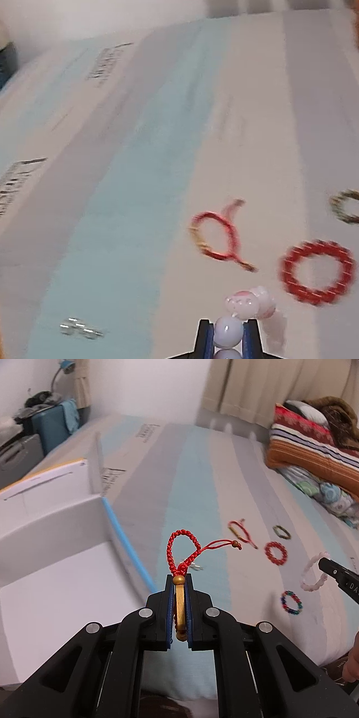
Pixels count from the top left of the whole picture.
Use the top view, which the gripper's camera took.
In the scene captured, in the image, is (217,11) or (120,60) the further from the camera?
(217,11)

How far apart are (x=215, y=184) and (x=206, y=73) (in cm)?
41.6

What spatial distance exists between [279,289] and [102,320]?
7.11 inches

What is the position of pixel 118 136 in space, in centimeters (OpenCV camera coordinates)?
(-11.6, -8.4, 63.8)

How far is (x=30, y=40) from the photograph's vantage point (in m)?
1.248

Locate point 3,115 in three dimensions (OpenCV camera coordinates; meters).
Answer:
(-0.540, -0.217, 0.942)

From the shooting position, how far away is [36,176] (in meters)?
0.609

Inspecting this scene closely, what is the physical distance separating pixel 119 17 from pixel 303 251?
1.133 m

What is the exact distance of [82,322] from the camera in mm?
322

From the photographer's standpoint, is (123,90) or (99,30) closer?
(123,90)

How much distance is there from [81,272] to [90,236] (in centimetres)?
5.9

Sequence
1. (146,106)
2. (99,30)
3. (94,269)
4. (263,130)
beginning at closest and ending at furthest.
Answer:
(94,269)
(263,130)
(146,106)
(99,30)

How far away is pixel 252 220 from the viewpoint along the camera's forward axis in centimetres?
37.8

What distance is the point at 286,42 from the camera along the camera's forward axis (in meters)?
0.827

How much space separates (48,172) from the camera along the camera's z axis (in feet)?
1.983

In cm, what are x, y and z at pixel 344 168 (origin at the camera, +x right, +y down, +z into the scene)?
(21.7, -2.1, 41.7)

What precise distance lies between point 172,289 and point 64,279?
14.0cm

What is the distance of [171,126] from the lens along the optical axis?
612 mm

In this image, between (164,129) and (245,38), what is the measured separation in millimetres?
469

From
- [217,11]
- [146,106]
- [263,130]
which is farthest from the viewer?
[217,11]

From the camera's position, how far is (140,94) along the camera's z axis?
772 millimetres

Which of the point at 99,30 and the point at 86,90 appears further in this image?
the point at 99,30

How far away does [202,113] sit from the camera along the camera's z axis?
2.045ft
